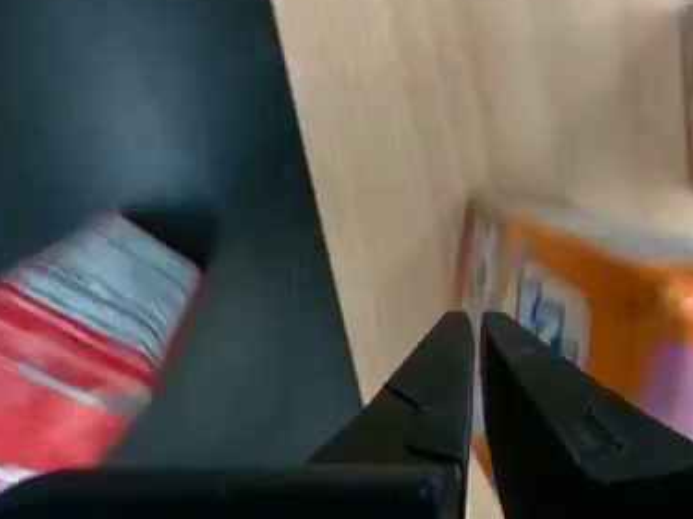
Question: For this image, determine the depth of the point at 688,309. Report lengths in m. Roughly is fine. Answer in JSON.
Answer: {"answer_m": 0.10}

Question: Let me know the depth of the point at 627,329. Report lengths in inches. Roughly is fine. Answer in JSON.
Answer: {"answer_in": 4}

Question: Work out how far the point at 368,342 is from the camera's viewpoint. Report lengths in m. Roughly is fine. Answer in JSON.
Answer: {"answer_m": 0.22}

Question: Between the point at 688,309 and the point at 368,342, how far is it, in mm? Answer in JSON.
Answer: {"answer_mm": 134}

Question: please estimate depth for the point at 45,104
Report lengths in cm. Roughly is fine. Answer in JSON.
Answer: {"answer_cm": 23}

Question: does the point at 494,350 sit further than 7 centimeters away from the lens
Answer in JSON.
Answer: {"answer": true}

